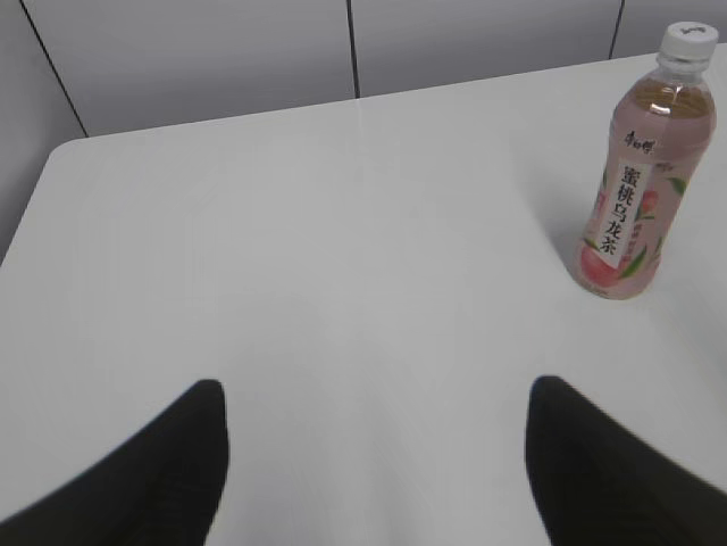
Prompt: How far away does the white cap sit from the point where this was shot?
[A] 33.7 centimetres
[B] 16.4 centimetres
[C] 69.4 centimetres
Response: A

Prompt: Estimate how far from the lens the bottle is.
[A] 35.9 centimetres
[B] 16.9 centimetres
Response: A

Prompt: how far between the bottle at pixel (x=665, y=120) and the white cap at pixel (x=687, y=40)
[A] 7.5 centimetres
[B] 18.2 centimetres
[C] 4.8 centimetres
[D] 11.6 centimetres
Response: C

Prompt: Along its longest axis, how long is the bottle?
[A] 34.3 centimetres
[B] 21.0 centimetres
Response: B

